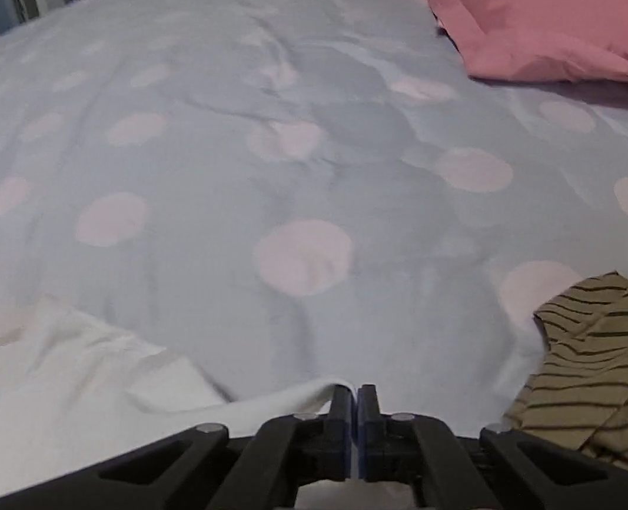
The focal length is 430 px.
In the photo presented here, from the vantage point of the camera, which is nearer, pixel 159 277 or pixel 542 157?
pixel 159 277

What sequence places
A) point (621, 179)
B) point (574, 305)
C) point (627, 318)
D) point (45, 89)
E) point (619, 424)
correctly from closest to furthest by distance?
point (619, 424), point (627, 318), point (574, 305), point (621, 179), point (45, 89)

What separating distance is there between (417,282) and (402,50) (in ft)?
1.300

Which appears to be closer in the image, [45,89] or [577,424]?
[577,424]

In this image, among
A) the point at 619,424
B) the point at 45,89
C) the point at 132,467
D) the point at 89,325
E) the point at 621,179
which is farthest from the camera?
the point at 45,89

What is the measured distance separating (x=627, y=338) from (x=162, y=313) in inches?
11.59

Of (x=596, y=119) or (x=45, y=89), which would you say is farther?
(x=45, y=89)

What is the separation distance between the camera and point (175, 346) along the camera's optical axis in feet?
0.920

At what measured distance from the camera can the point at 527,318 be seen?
0.271 meters

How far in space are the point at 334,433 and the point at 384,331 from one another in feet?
0.608

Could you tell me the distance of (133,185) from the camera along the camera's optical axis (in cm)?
39.9

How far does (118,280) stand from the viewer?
32.3cm

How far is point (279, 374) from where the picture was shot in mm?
262

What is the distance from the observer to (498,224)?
33.0 cm

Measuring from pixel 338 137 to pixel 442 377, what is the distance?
0.843 feet

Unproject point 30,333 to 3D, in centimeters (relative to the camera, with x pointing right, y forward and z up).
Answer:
(-22.2, 28.8, -5.5)

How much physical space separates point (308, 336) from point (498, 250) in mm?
157

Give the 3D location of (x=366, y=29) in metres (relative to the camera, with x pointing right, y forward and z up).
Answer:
(0.072, 0.611, 0.349)

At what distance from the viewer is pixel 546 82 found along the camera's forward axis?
484 mm

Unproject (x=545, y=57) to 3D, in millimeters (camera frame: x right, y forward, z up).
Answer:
(268, 437, 245)

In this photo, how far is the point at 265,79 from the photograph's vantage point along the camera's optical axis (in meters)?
0.512

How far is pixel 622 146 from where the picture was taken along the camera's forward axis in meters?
0.395

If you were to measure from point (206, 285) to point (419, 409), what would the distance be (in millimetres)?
171
